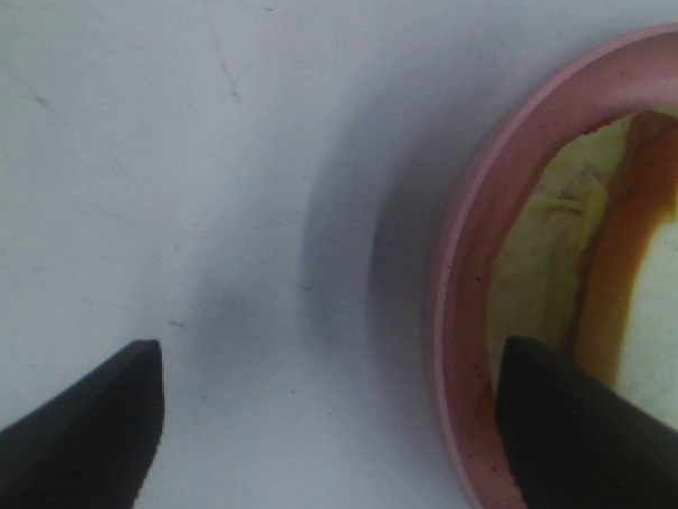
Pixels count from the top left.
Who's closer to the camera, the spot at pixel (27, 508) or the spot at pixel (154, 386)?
The spot at pixel (27, 508) is nearer the lens.
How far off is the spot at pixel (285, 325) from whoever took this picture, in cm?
The depth is 19.7 centimeters.
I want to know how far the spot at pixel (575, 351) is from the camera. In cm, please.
The spot at pixel (575, 351) sits about 17.4 centimeters away.
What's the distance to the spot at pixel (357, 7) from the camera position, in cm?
Around 19.6 centimeters.
